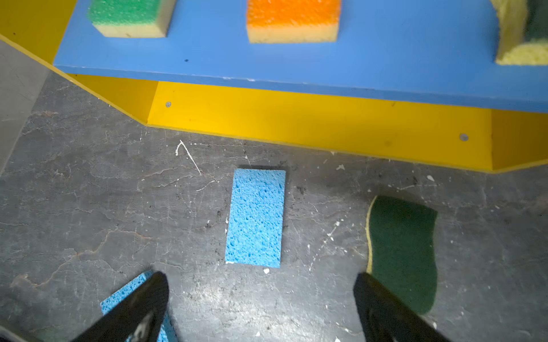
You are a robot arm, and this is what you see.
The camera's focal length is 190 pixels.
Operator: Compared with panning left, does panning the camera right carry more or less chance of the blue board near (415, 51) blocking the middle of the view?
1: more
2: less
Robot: 1: more
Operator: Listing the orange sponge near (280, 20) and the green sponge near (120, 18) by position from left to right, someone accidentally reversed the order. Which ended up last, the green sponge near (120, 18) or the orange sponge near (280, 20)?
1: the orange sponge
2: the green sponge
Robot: 2: the green sponge
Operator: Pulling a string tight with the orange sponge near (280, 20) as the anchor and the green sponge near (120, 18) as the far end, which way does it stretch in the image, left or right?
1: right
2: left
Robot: 2: left
